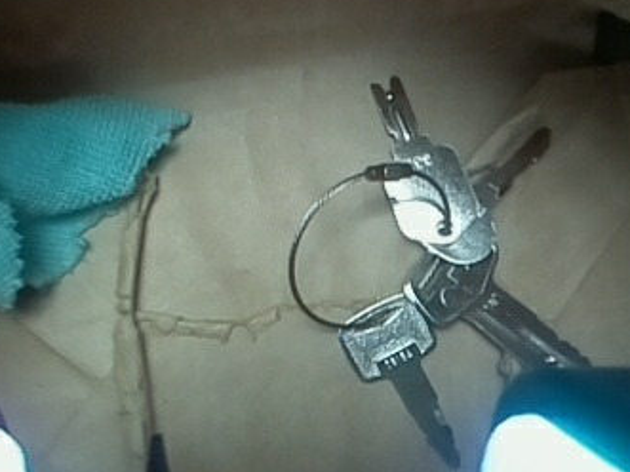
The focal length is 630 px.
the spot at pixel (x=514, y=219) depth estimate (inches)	7.5
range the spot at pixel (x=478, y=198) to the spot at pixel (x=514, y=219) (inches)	0.5
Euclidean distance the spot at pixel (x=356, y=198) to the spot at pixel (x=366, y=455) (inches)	2.8
